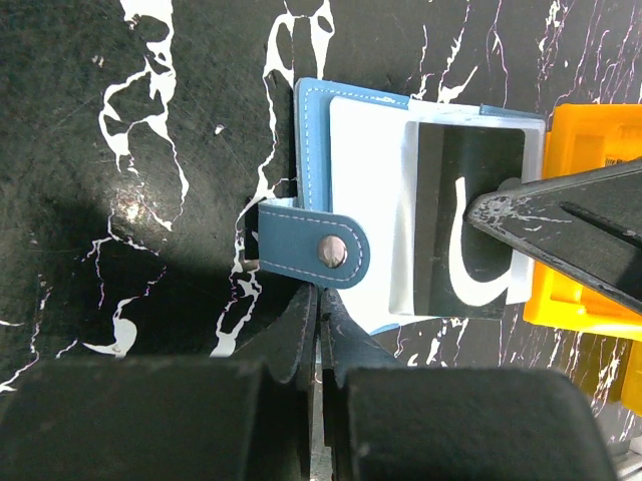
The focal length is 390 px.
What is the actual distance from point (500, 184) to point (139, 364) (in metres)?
0.173

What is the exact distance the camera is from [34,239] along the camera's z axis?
0.097 meters

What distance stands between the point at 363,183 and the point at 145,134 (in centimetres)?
7.7

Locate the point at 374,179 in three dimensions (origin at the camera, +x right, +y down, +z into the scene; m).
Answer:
(0.020, -0.025, 0.152)

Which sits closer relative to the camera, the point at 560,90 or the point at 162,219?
the point at 162,219

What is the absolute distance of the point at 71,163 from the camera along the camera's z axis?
0.100 metres

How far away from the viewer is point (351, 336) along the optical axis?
0.309 feet

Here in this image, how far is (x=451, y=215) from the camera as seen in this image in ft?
0.553

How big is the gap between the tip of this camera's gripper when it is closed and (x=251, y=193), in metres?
0.046

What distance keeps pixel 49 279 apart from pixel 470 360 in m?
0.222

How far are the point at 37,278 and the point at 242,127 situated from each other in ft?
0.235

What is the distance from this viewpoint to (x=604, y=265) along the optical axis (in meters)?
0.152

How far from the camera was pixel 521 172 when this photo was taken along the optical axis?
0.583ft

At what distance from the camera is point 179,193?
0.386 ft

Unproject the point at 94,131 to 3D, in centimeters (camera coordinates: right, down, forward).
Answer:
(-6.0, -3.0, 10.2)

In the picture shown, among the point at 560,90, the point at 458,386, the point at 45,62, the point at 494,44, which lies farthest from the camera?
the point at 560,90

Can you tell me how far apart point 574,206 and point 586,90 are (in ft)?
0.607

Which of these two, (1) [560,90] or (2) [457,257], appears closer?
(2) [457,257]

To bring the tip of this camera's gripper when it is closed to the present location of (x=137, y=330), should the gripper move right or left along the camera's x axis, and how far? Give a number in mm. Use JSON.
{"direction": "left", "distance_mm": 53}

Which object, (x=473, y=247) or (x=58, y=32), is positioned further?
(x=473, y=247)

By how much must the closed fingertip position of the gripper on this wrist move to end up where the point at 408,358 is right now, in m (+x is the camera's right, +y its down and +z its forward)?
(0.046, 0.039, 0.051)

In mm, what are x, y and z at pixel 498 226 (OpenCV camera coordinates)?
(75, -7, 165)

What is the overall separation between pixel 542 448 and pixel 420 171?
14.3cm

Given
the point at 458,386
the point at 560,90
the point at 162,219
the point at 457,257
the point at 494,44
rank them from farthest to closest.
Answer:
1. the point at 560,90
2. the point at 494,44
3. the point at 457,257
4. the point at 162,219
5. the point at 458,386

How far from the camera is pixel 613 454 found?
499mm

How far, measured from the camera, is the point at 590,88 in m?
0.286

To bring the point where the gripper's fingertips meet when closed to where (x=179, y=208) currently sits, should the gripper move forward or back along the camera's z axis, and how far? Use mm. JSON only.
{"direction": "back", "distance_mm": 31}
